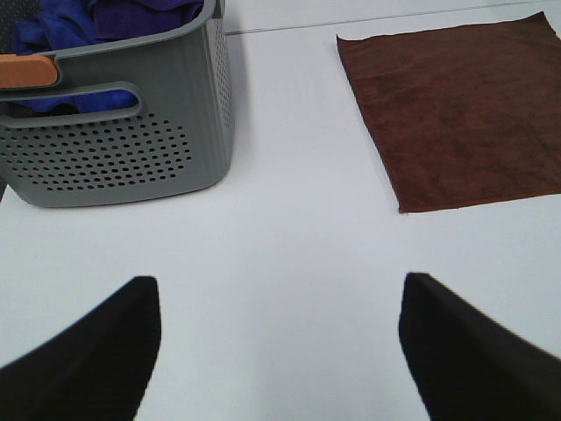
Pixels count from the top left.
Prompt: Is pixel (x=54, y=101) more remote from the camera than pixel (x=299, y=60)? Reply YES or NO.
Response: NO

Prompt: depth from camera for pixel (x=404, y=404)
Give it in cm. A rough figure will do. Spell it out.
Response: Thirty-three centimetres

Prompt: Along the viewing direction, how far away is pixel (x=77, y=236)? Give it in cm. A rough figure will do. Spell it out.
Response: Forty-five centimetres

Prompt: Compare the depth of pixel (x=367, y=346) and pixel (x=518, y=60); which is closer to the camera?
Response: Pixel (x=367, y=346)

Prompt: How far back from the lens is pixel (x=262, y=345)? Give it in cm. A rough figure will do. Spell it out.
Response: Thirty-seven centimetres

